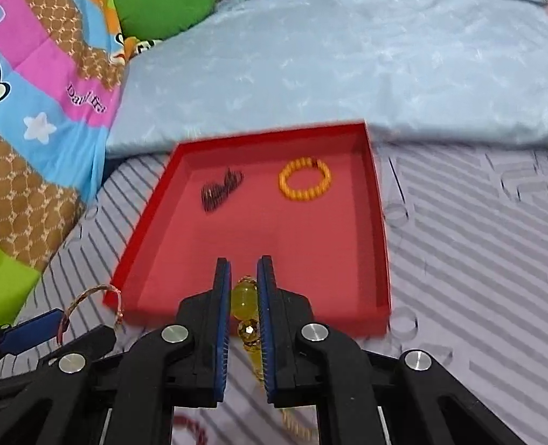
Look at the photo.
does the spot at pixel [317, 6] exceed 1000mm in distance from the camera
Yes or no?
No.
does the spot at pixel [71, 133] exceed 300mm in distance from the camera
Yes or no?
Yes.
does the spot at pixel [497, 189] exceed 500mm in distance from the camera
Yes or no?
No.
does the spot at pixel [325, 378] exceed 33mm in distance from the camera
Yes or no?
Yes.
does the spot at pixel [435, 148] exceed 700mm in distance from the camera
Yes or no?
No.
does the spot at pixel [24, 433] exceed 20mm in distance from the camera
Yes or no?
Yes.
